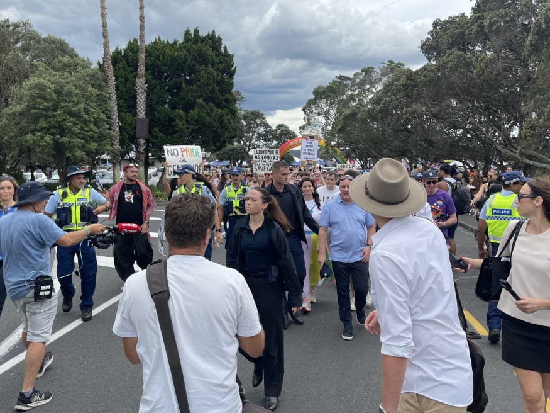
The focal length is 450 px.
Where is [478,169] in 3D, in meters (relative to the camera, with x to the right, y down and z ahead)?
(15.14, -2.79, 33.89)

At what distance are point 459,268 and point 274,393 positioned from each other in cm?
178

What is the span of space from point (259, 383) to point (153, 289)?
261 cm

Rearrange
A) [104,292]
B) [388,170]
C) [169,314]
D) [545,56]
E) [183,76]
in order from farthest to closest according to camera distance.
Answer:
[183,76] → [545,56] → [104,292] → [388,170] → [169,314]

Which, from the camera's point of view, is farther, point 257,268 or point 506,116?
point 506,116

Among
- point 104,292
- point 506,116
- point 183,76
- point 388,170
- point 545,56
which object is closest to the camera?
point 388,170

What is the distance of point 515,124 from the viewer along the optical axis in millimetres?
27838

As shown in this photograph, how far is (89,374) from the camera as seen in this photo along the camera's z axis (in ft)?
13.9

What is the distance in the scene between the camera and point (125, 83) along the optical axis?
32385 mm

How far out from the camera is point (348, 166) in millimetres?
22065

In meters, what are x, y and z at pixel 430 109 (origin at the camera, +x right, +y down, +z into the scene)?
(10.02, -6.23, 29.30)

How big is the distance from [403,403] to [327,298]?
488cm

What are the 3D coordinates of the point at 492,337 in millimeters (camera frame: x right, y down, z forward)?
(2346, 1407, 4902)

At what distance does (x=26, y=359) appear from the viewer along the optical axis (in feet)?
11.9

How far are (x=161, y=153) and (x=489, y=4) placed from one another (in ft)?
75.3

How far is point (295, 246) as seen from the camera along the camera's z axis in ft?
18.3

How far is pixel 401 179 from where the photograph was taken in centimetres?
211

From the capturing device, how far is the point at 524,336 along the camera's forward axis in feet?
9.31

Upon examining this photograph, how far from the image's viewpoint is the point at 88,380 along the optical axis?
4097 millimetres

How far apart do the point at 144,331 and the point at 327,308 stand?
4.77 metres

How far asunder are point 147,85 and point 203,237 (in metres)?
32.7

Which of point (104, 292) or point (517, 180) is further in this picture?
point (104, 292)
